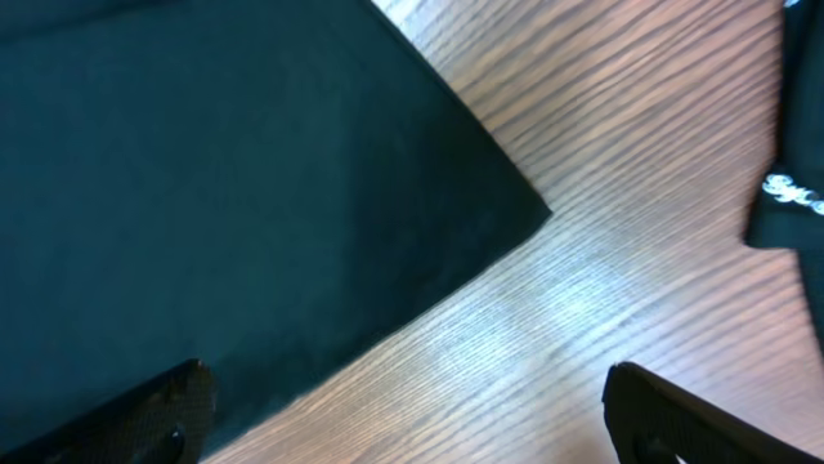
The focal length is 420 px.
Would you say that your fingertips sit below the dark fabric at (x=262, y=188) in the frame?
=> Yes.
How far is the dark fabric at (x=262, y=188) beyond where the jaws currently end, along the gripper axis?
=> Looks like 14.4 cm.
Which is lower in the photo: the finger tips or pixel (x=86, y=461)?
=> Pixel (x=86, y=461) is lower in the photo.
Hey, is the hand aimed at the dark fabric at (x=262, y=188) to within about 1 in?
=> No.
